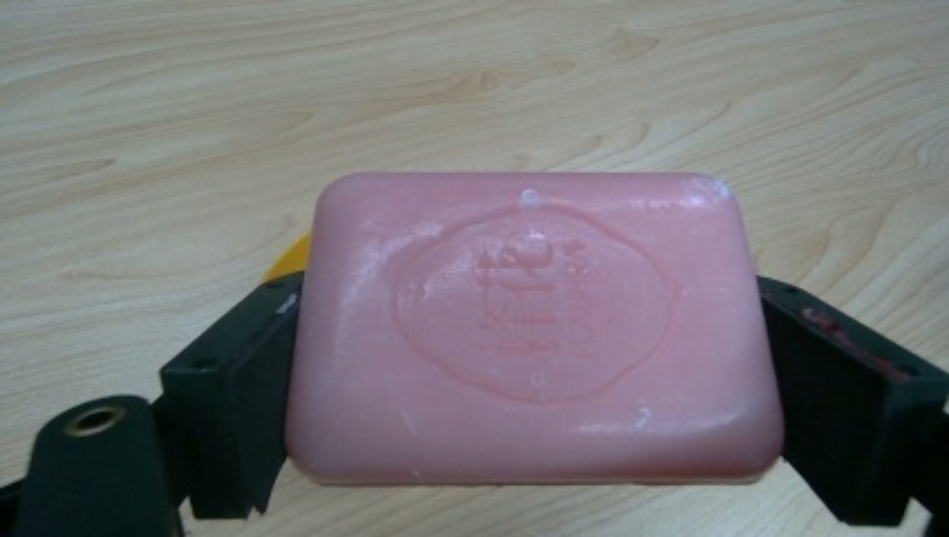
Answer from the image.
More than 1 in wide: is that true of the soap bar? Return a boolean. true
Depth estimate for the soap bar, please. approximately 3.0 in
